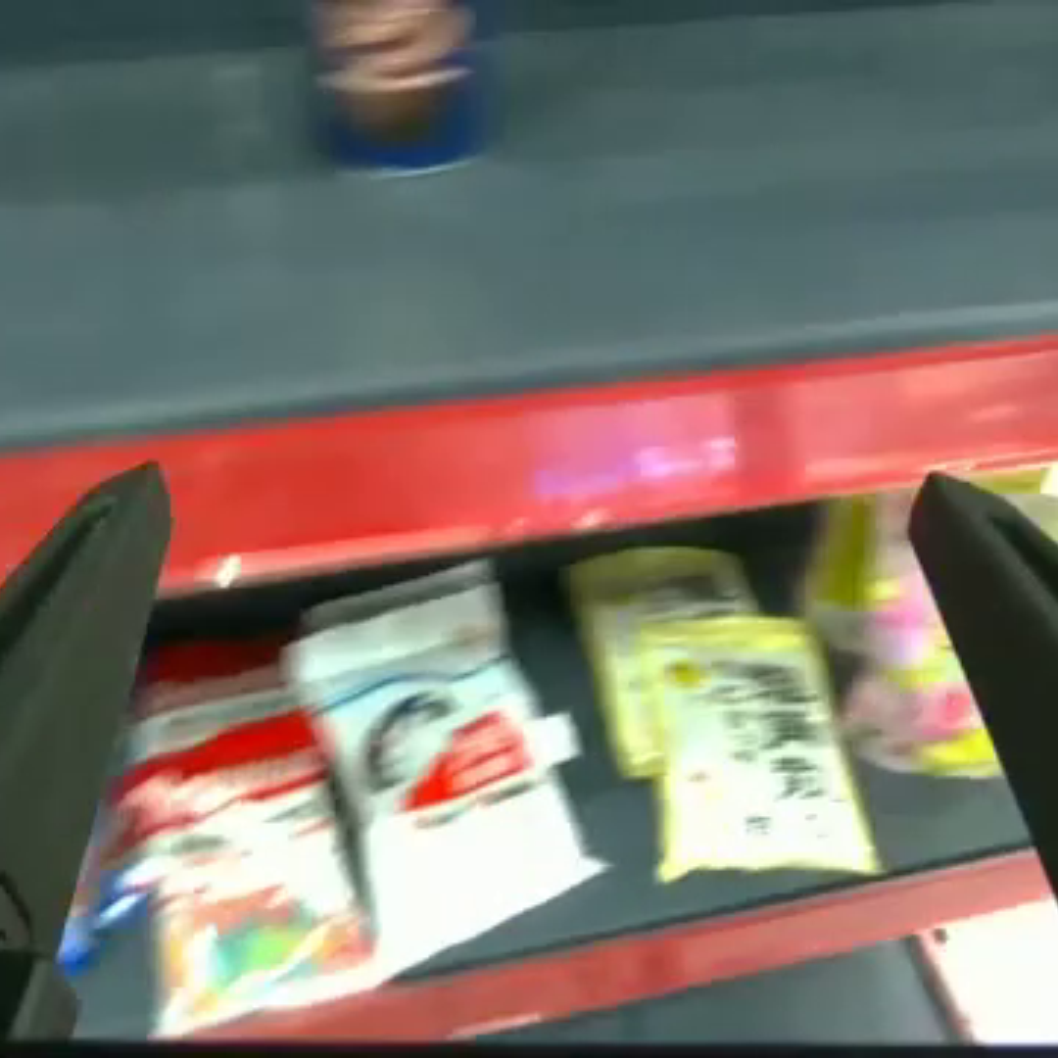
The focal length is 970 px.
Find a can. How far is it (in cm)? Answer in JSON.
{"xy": [401, 92], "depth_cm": 34.4}
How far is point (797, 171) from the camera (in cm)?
36.1
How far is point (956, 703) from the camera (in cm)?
61.2
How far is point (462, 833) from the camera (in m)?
0.592
